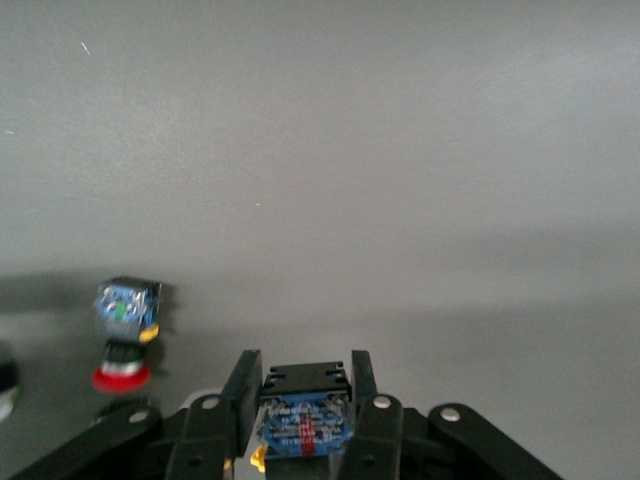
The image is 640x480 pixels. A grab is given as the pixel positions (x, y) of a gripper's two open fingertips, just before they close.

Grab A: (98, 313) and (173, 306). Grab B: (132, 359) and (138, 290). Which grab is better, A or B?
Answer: A

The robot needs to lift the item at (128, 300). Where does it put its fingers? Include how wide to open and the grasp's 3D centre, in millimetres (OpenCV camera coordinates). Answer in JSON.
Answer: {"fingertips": [[80, 303], [190, 326]], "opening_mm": 88, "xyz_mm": [-145, 57, 297]}

